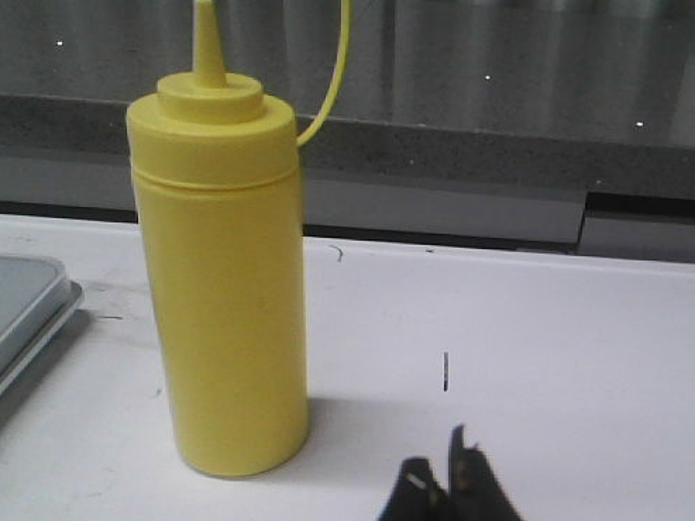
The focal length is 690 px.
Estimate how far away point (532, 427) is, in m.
0.37
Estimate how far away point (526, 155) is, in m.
0.50
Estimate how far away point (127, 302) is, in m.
0.45
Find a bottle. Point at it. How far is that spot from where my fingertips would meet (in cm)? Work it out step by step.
Where the fingertips would meet: at (450, 509), depth ≈ 11.7 cm
Bottle: at (223, 286), depth ≈ 26.7 cm
Forward = object depth - fingertip depth = 26.7 - 11.7 = 15.0 cm
Right of the fingertips ≈ -8.4 cm
Down from the fingertips ≈ -4.4 cm
Distance = √(forward² + right² + down²) = √(15.0² + (-8.4)² + (-4.4)²) = 17.7 cm
